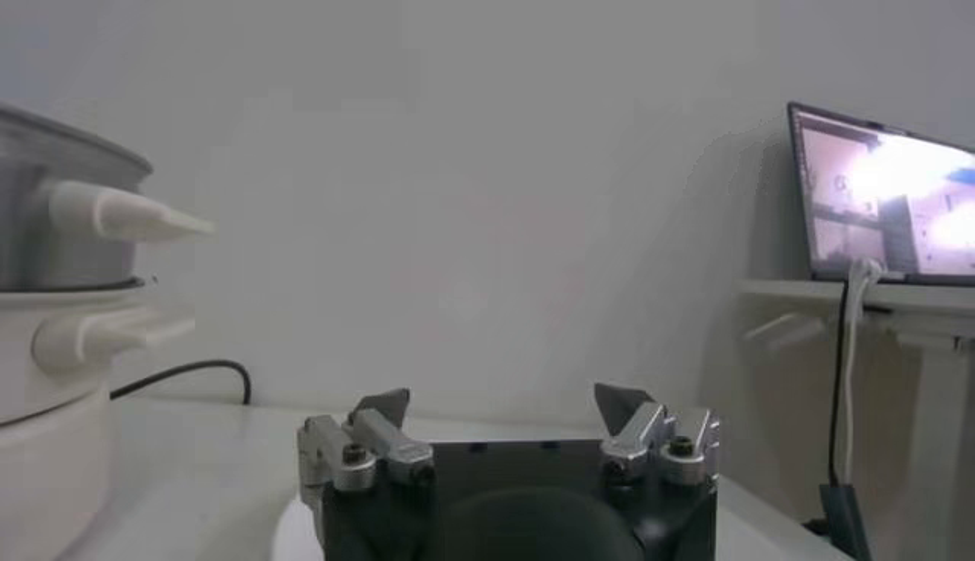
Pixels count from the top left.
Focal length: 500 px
The camera is separated from the white handle at 96,211 by 22.3 centimeters.
Side to side, the width of the white handle at 96,211 is about 2.2 centimeters.
